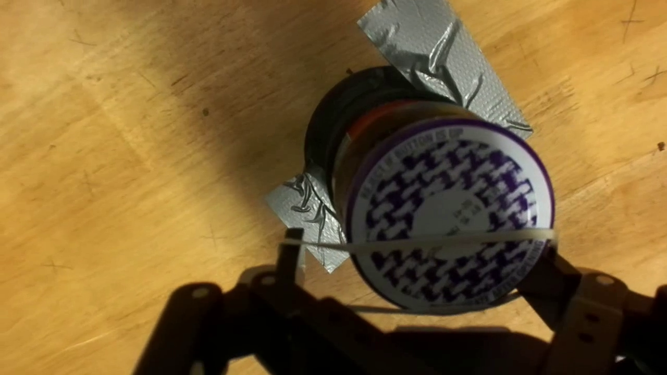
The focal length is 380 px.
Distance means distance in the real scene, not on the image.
1. What is the direct line distance between the spot at <428, 199> and the spot at <363, 97>?
approximately 120mm
2. What's the camera depth reading for the lid near <448, 203>?
approximately 119mm
3. Estimate, in the real 3D scene, the distance from the spot at <65, 191> to the lid near <448, 203>.
approximately 251mm
4. Give the depth of the spot at <428, 199> relative to the camera.
approximately 119mm
5. how far away is the spot at <531, 310> from the spot at <441, 39>
approximately 209mm
6. Tell me the distance from the viewpoint to the spot at <65, 191>.
approximately 252mm
7. Need the farther of the spot at <614, 352> and the spot at <441, 39> from the camera.
the spot at <441, 39>
